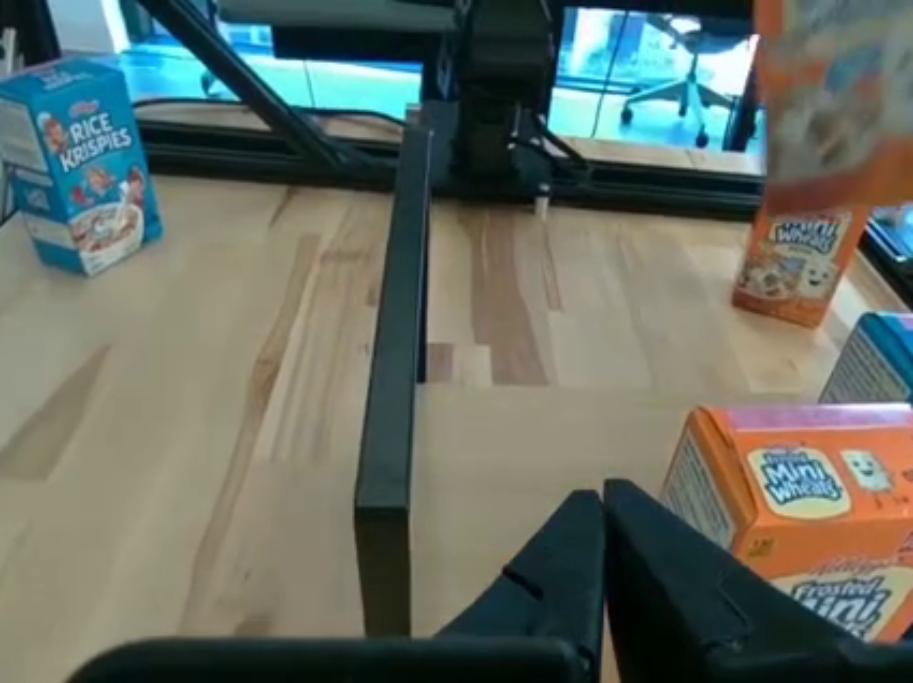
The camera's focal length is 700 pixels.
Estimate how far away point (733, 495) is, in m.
0.17
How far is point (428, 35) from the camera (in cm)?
90.0
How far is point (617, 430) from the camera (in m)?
0.37
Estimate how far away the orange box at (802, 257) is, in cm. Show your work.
True size ≈ 7.2 cm
Opposite edges: (751, 241), (843, 271)
Size in pixels = √((843 - 751)² + (271 - 241)²) = 97 px
Distance from the camera = focal length × true size / size in pixels = 700 × 7.2 / 97 = 52.0 cm
